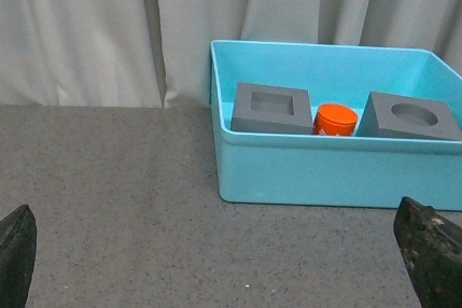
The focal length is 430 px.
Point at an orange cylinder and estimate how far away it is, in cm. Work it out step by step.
Pixel: (336, 120)
Opposite edges: (315, 119), (357, 119)
Span in pixels = 357 - 315 = 42 px
True span ≈ 4.7 cm
Distance from the camera = focal length * true span / span in pixels = 430 * 4.7 / 42 = 48.1 cm
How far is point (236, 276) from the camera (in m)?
0.408
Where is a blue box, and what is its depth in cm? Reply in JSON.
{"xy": [271, 168], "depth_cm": 45.3}
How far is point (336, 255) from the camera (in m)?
0.431
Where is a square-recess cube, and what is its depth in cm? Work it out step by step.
Pixel: (267, 109)
Opposite edges: (234, 106), (310, 114)
Span in pixels = sqrt((310 - 234)^2 + (114 - 106)^2) = 76 px
True span ≈ 8.8 cm
Distance from the camera = focal length * true span / span in pixels = 430 * 8.8 / 76 = 49.8 cm
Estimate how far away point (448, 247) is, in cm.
8.2
